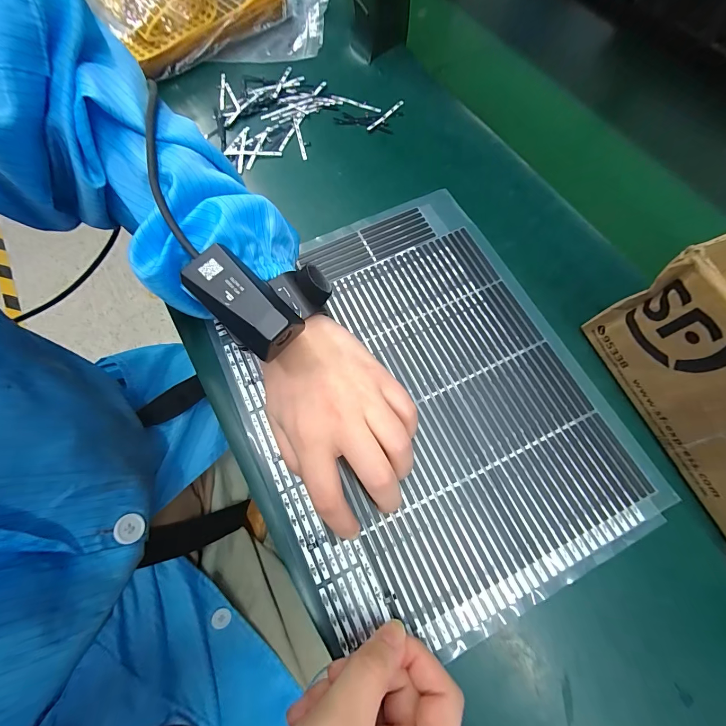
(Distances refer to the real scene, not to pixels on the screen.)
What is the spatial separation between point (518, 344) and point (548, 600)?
172 millimetres

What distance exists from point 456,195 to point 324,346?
0.697ft

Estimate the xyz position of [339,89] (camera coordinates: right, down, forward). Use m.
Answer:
(-0.026, -0.309, 0.367)

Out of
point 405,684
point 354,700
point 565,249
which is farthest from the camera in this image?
point 565,249

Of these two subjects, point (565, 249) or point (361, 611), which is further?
point (565, 249)

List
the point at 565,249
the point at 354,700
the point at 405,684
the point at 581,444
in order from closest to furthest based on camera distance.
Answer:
the point at 354,700, the point at 405,684, the point at 581,444, the point at 565,249

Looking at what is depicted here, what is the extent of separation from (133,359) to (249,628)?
0.34 metres

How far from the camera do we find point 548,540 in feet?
0.70

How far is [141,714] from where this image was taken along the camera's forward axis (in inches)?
11.45

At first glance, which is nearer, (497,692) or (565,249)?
(497,692)

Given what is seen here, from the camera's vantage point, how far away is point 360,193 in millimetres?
316

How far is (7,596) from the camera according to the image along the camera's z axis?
0.17 m

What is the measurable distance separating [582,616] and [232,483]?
1.241 ft

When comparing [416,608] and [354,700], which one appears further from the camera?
[416,608]

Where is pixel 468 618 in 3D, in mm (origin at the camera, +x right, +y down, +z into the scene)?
(65, 156, 199)

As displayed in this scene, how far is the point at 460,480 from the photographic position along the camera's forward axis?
0.23 meters

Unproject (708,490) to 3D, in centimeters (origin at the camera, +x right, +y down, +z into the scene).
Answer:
(22.1, 8.2, 20.9)

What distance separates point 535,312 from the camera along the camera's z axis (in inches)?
10.53

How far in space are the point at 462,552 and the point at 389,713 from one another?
0.09 metres

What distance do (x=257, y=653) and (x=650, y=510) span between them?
41.0cm

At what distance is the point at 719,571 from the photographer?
0.21m

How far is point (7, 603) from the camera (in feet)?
0.54

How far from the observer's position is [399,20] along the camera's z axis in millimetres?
355
